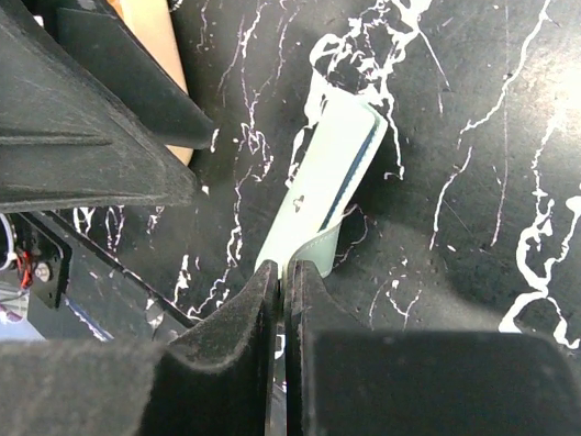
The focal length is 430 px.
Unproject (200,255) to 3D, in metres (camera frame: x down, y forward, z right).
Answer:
(0.027, 0.311, -0.064)

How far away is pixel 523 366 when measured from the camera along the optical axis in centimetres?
3.2

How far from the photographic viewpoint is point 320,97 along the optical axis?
245 mm

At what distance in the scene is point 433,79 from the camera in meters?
0.208

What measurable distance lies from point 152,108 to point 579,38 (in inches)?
7.60

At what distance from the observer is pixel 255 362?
7.7 centimetres

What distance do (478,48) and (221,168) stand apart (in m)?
0.171

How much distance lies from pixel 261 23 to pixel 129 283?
0.765 feet

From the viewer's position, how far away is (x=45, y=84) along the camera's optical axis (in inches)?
5.40

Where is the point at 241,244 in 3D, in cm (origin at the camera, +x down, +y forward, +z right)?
(1.7, 28.8, -3.2)

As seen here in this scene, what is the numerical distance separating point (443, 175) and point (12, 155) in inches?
7.06

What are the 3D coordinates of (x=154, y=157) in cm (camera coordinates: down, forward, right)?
(-2.1, 15.3, -4.8)

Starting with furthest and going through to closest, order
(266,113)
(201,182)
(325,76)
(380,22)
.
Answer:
(201,182)
(266,113)
(325,76)
(380,22)

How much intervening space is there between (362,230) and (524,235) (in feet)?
0.265

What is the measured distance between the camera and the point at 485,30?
0.193m

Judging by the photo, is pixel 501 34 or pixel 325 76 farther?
pixel 325 76

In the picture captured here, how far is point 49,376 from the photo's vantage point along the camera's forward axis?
0.105ft

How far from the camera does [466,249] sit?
0.207m

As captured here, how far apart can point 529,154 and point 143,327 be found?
31.0 centimetres

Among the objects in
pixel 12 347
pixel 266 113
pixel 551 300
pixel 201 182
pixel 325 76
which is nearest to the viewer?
pixel 12 347

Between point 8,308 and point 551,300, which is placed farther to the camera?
point 8,308

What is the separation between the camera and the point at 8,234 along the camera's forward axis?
435 millimetres

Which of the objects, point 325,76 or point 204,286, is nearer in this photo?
point 325,76
